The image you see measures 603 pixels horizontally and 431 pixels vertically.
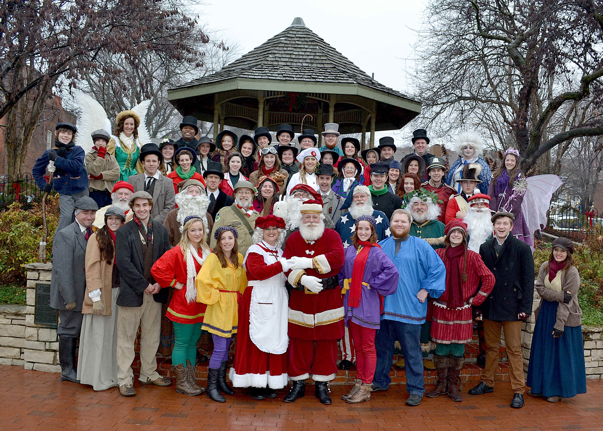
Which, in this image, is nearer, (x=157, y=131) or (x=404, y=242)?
(x=404, y=242)

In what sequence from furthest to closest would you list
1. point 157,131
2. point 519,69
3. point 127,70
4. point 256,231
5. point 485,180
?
1. point 157,131
2. point 127,70
3. point 519,69
4. point 485,180
5. point 256,231

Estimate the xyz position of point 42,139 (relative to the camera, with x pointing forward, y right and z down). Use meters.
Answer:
(32.19, -18.97, -5.58)

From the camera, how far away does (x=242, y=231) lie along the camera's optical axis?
17.6 ft

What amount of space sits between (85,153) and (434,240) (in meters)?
5.05

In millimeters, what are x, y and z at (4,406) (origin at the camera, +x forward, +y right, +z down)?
(4488, -3026, 1952)

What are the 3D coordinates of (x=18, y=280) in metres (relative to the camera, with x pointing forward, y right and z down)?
(7.09, -4.56, 1.04)

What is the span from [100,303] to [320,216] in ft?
8.56

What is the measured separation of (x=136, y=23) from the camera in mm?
11078

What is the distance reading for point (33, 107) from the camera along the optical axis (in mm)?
14648

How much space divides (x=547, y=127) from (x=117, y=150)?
2135cm

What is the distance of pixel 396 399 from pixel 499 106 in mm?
17968

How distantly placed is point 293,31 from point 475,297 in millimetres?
9791

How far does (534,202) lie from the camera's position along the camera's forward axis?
7055 millimetres

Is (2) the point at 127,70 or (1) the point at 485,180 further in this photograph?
(2) the point at 127,70

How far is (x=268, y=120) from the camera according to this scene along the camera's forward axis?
13.0 meters

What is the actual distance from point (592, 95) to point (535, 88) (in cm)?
446

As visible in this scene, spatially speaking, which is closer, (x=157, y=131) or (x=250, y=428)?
(x=250, y=428)

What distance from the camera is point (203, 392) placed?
485 cm

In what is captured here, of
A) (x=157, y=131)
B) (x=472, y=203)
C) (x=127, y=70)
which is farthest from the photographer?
(x=157, y=131)

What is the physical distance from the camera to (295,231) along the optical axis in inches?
193

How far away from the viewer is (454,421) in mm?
4371

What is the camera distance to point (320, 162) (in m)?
6.94
